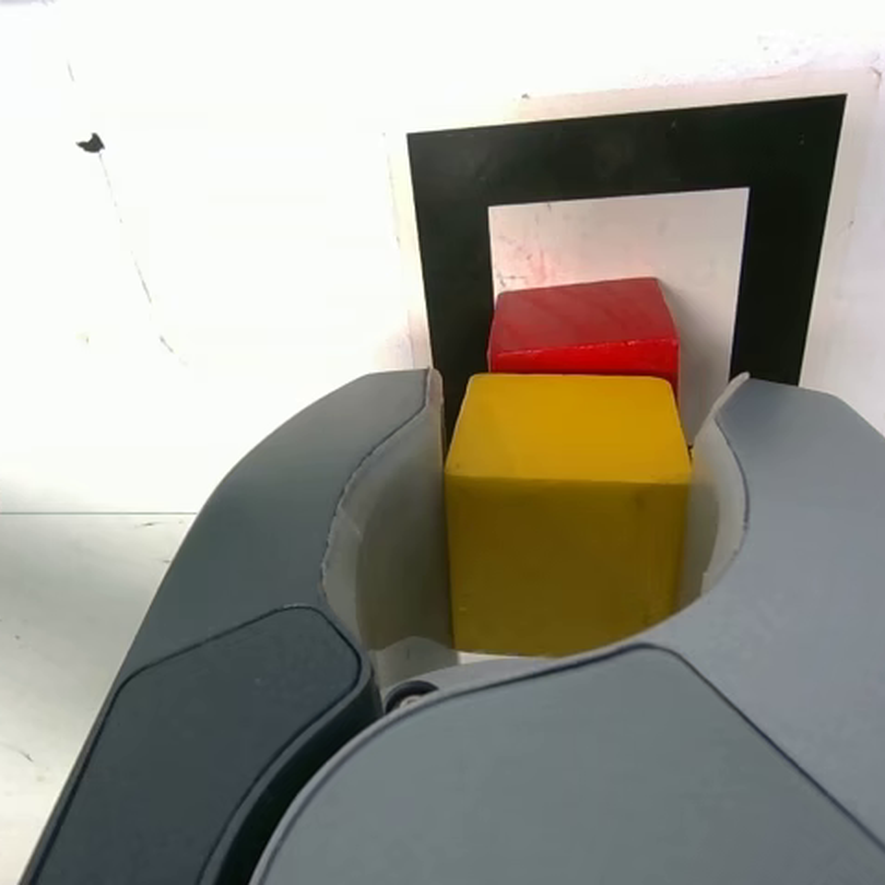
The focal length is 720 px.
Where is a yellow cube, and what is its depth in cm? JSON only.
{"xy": [572, 507], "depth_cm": 11.9}
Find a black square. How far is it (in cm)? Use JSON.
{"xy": [629, 152], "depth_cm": 16.6}
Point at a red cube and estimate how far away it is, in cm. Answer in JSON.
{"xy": [587, 330], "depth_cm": 15.8}
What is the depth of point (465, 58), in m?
0.160
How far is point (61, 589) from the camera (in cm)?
26.6
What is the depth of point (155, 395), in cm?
21.6
